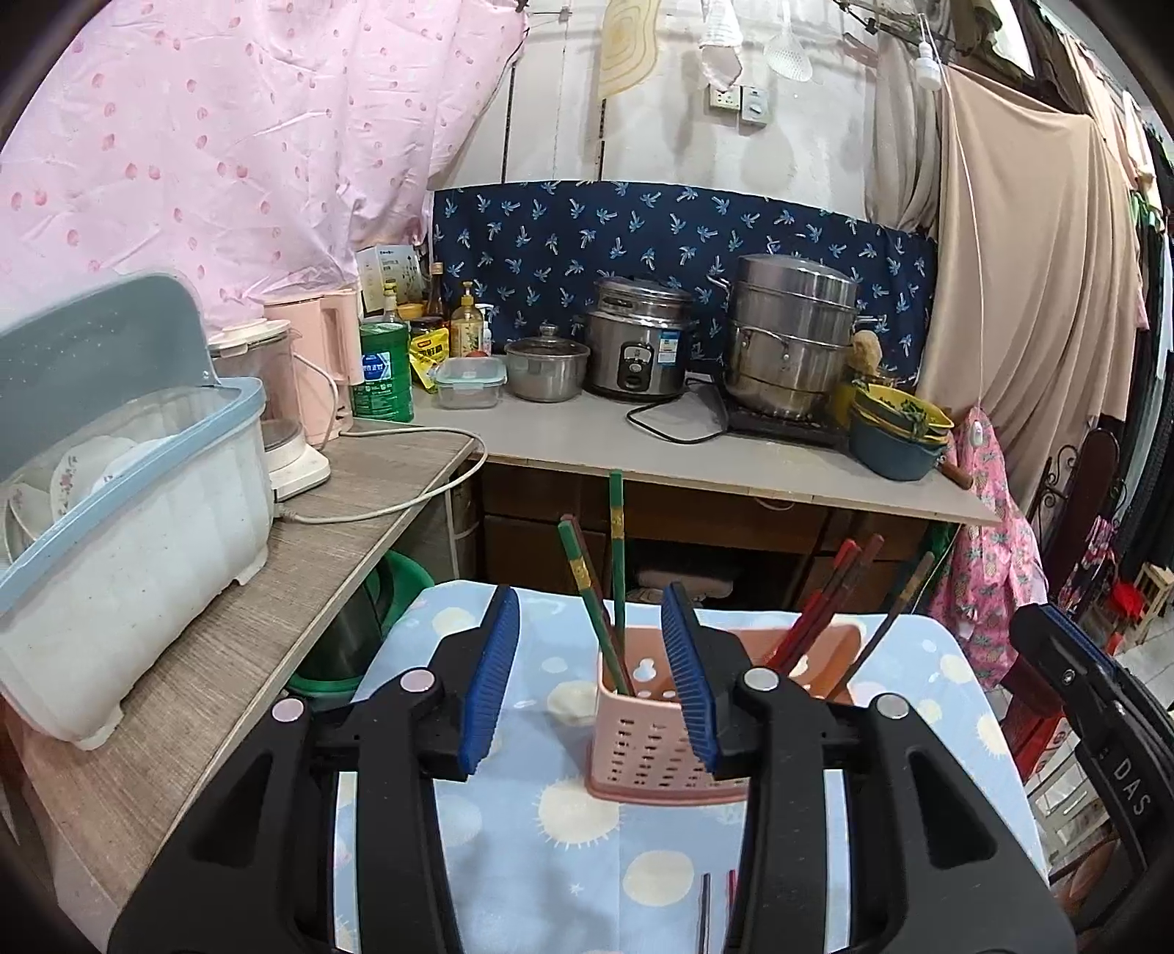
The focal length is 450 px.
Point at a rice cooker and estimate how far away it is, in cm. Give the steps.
Position in the image: (637, 326)
Edges: (632, 399), (643, 280)
Size in pixels = sqrt((643 - 632)**2 + (399 - 280)**2) = 120 px
True size ~ 25.9 cm
Distance from the camera = focal length * true size / size in pixels = 450 * 25.9 / 120 = 97.1 cm
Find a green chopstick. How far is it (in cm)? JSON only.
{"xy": [569, 538], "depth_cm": 24.1}
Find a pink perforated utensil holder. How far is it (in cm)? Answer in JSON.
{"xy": [642, 756], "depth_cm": 25.3}
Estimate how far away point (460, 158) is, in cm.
105.8
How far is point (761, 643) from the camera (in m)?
0.278
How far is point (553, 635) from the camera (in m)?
0.444
